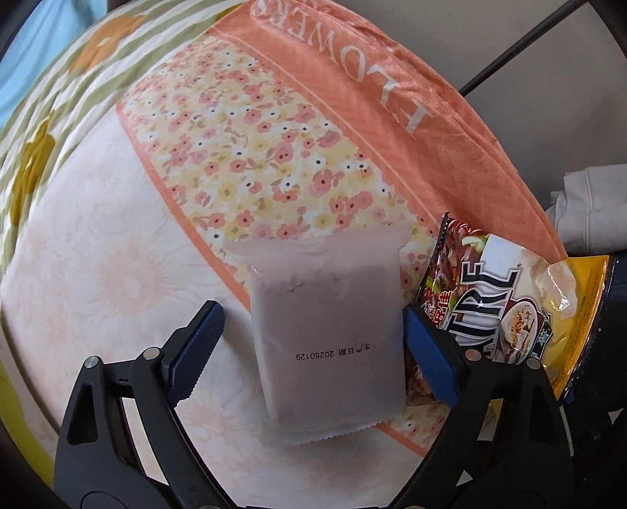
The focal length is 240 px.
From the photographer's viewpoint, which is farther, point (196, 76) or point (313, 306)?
point (196, 76)

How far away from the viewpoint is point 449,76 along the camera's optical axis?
0.42 metres

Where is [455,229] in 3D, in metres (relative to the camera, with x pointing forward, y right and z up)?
(0.100, 0.067, 0.005)

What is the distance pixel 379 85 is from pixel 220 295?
0.13 metres

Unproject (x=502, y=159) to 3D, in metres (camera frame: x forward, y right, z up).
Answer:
(0.077, 0.084, 0.036)

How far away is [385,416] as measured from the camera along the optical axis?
85 mm

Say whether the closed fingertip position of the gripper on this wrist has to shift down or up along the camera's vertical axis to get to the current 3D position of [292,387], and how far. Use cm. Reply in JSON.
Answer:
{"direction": "down", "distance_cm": 2.5}

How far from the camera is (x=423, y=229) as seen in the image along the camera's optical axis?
119 mm

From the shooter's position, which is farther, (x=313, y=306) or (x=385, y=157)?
(x=385, y=157)

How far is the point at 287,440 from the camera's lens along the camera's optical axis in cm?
9.3

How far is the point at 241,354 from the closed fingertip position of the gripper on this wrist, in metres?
0.05

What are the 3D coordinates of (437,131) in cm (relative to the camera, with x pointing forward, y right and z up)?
(9.2, 5.7, 5.0)

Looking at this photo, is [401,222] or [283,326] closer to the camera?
[283,326]

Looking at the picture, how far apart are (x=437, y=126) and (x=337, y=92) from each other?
0.203 feet

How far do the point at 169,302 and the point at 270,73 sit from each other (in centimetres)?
14.7

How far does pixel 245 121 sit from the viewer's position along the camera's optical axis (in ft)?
0.39

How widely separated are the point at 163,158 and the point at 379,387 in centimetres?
15.8

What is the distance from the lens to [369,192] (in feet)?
0.40

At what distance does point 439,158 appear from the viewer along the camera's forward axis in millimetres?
100

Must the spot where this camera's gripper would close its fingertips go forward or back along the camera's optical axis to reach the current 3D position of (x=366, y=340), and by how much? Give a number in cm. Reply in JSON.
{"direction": "back", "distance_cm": 4.1}

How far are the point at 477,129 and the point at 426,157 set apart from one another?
3.1cm

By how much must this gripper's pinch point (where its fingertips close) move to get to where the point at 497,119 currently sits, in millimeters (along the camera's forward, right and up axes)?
(283, 460, 337)

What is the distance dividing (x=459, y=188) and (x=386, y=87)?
0.06 m

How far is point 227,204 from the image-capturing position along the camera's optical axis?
112mm

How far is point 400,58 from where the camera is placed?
89 mm
